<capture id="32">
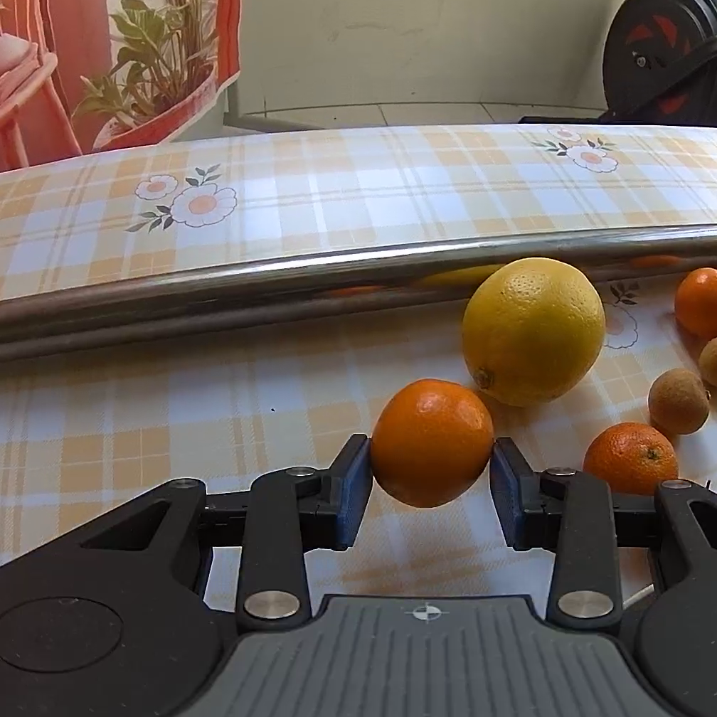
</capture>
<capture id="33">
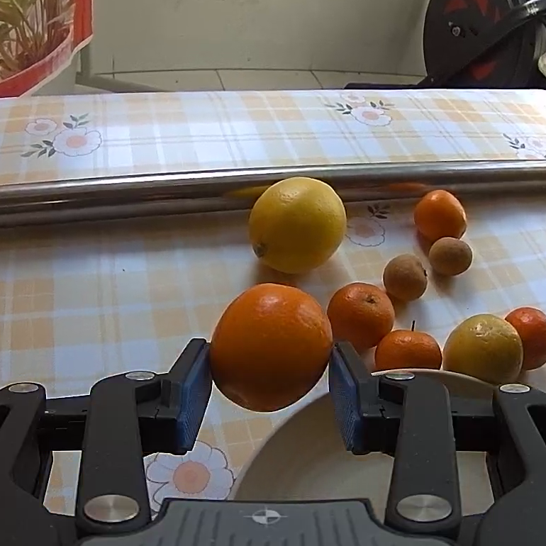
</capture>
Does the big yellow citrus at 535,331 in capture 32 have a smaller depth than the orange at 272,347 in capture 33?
No
